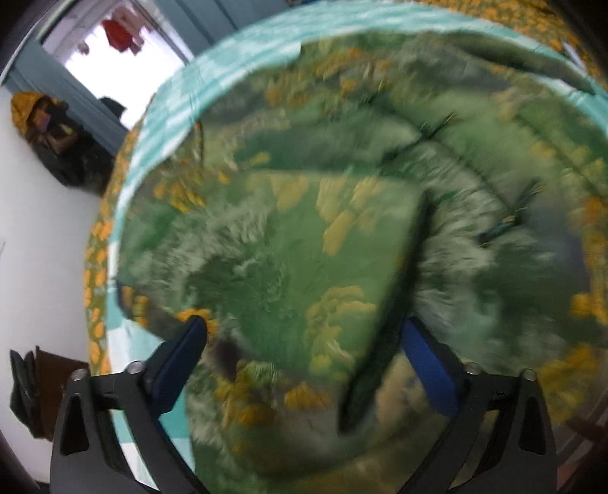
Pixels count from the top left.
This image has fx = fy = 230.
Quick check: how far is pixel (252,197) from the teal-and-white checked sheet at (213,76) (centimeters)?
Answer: approx. 65.1 centimeters
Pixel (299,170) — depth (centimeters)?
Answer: approx. 19.9 centimeters
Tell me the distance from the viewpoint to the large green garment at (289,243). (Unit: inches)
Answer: approx. 5.6 inches
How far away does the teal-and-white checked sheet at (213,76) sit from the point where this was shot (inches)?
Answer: approx. 20.5 inches
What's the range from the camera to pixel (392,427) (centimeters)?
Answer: approx. 10.2 centimeters
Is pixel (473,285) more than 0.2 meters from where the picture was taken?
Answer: no
